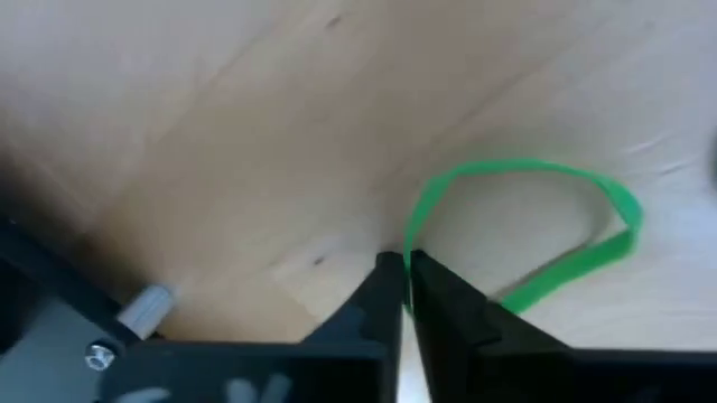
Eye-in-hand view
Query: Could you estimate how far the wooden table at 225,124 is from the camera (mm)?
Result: 89 millimeters
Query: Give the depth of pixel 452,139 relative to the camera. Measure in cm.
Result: 8.5 centimeters
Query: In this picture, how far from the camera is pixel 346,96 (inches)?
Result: 3.3 inches
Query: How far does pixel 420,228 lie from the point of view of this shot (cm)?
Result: 9.6 centimeters
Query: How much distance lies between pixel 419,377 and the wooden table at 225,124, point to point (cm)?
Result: 9.8 centimeters
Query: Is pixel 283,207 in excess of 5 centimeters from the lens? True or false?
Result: True
